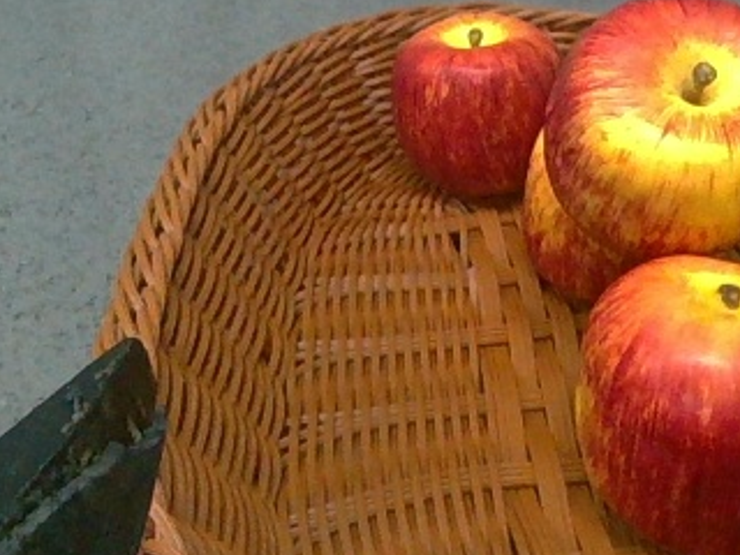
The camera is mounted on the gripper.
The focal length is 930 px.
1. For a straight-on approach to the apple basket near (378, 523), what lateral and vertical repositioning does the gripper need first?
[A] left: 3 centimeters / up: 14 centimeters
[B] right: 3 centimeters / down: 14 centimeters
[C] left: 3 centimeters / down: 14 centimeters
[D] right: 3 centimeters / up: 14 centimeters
C
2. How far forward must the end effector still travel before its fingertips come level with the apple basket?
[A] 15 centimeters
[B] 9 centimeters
B
